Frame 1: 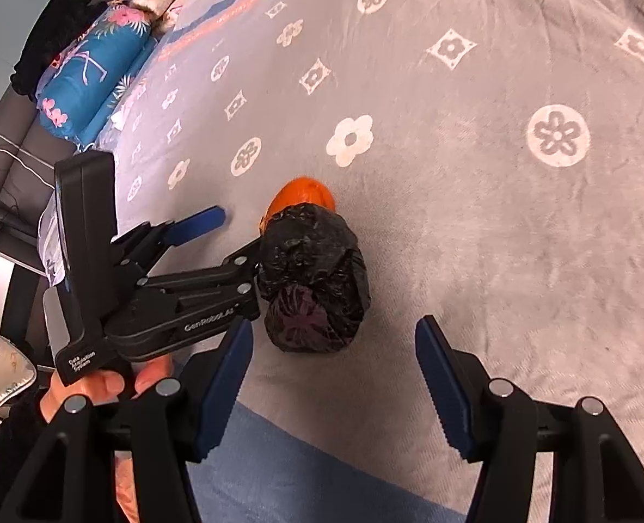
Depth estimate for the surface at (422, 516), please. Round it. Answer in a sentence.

From the viewpoint of this photo, the surface at (422, 516) is 13 centimeters away.

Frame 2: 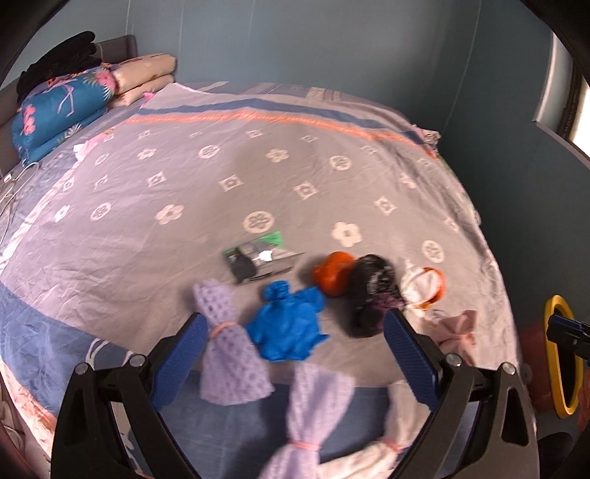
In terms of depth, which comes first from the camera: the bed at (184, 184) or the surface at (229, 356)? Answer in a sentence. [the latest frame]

Between the bed at (184, 184) and the surface at (229, 356), the one closer to the camera is the surface at (229, 356).

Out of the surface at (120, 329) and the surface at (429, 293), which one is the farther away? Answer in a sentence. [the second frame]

Of the surface at (120, 329) and the surface at (429, 293), the more distant from the viewpoint is the surface at (429, 293).

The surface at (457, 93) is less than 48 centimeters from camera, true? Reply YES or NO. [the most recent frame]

NO

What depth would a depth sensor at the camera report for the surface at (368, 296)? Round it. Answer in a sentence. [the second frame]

The distance between the lens and the surface at (368, 296) is 22 centimeters.

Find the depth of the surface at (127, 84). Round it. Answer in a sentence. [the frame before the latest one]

The distance between the camera and the surface at (127, 84) comes out to 113 centimeters.

